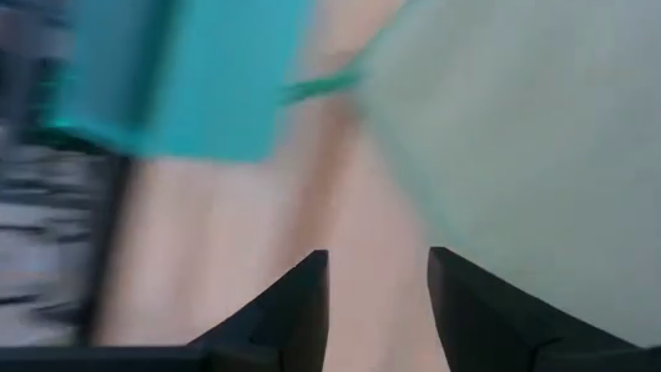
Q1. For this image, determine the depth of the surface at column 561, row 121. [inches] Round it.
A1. Around 5 in.

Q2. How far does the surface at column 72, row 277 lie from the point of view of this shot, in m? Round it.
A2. Maybe 0.35 m.

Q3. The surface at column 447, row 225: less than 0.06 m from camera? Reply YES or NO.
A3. NO.

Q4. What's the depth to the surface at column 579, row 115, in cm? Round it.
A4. Approximately 13 cm.

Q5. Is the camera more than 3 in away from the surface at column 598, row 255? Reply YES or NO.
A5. YES.

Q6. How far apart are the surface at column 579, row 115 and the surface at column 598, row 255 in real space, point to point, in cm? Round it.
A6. The distance is about 4 cm.

